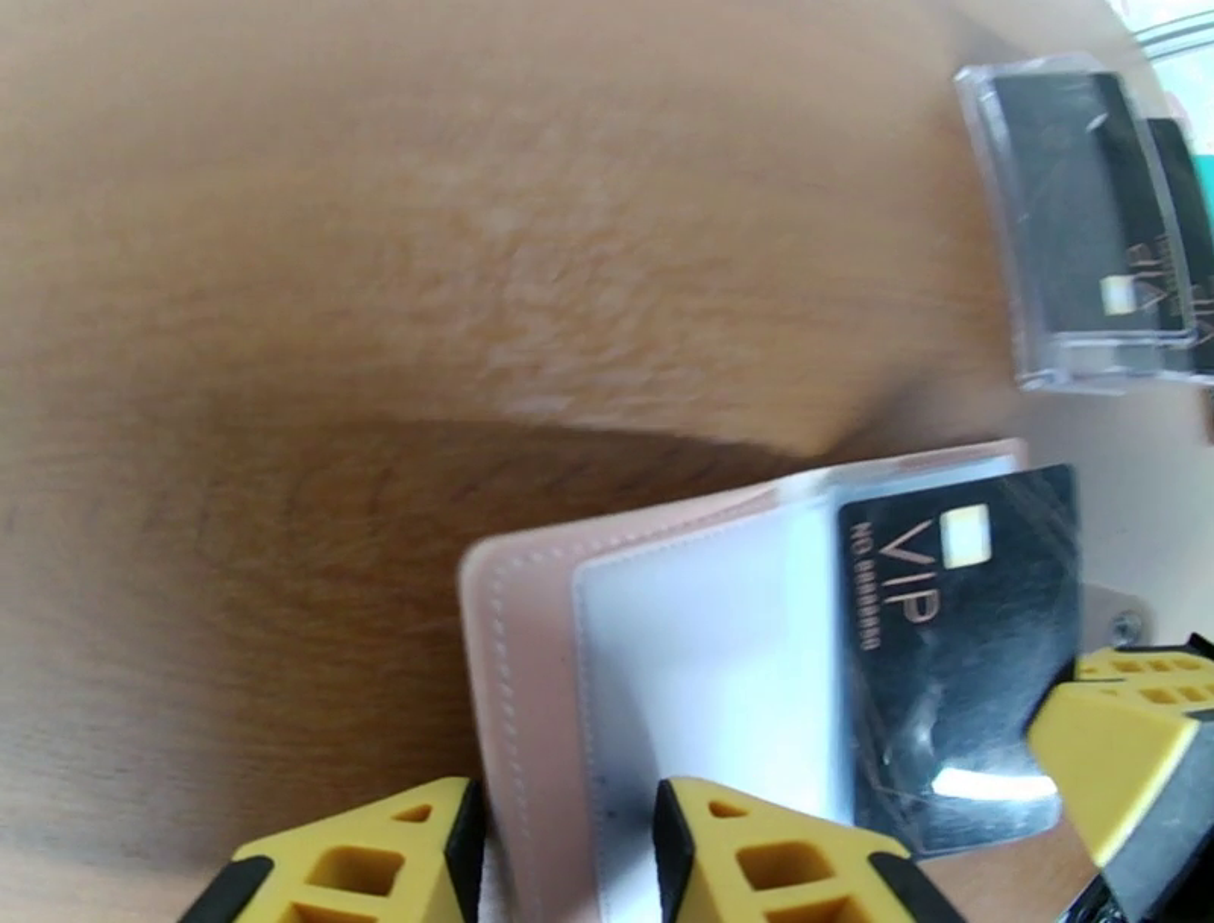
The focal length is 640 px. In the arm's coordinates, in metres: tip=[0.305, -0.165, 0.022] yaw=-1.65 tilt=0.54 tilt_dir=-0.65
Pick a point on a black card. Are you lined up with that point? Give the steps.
Black card: pixel (962, 571)
Going straight down, the gripper lands at: (593, 787)
Offset right in the picture ≈ 0.068 m
Offset up in the picture ≈ 0.031 m
Picture right, in the arm's axes = (cos(yaw), sin(yaw)) = (cos(-1.65), sin(-1.65)) = (-0.079, -0.997)
Picture up, in the arm's axes = (-sin(yaw), cos(yaw)) = (0.997, -0.079)
Move = offset right · picture right + offset up · picture up = 0.068 · (-0.079, -0.997) + 0.031 · (0.997, -0.079) = (0.026, -0.070) m
Goal = tip + move = (0.305, -0.165) + (0.026, -0.070) = (0.331, -0.235) m
Length of the move = √(0.026² + (-0.070)²) = 0.075 m
Lined up (within 0.02 m)? 0.075 ≥ 0.02, so no
